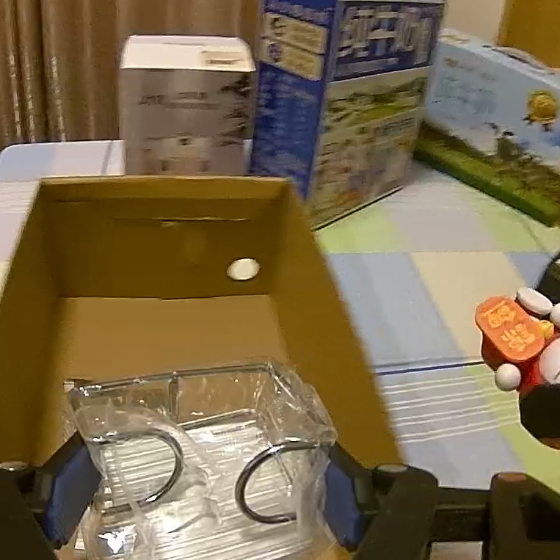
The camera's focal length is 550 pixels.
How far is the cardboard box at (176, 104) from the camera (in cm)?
56.7
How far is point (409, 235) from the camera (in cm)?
63.7
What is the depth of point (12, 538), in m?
0.07
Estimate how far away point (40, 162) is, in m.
0.71
